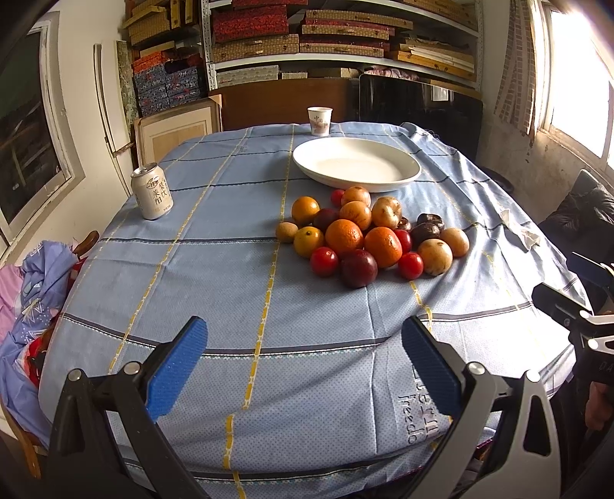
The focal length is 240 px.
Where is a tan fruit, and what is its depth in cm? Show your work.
Position in the image: (357, 212)
Edges: (343, 205), (370, 221)
Span in pixels = √((370 − 343)² + (221 − 205)²) = 31 px
Actual span ≈ 3.8 cm
Depth = focal length × actual span / span in pixels = 240 × 3.8 / 31 = 29.4 cm
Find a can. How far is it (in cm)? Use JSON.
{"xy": [148, 182], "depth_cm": 31.3}
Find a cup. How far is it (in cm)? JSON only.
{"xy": [318, 115], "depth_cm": 59.1}
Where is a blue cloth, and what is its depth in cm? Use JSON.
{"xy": [335, 413], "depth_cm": 13.5}
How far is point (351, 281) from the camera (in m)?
0.23
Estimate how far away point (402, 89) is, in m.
1.10
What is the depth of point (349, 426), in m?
0.13
